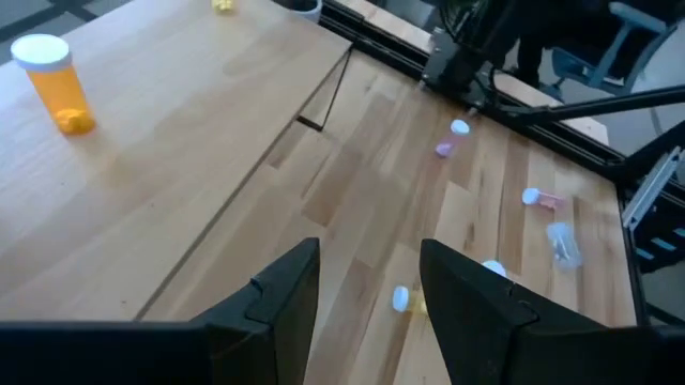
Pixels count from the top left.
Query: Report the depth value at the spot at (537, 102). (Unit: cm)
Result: 70.1 cm
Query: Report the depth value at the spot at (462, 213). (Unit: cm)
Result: 50.8 cm
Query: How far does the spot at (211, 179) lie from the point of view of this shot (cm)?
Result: 25.1 cm
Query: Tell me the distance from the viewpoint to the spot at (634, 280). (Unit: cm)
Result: 53.3 cm
